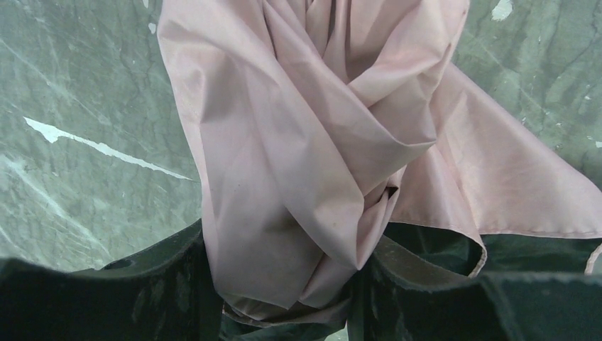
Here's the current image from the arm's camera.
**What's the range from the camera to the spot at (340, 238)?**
Around 77 millimetres.

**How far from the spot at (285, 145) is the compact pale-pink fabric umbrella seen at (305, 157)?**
Around 6 millimetres.

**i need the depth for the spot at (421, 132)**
Around 88 millimetres.

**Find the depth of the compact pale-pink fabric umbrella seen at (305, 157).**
Around 71 millimetres.

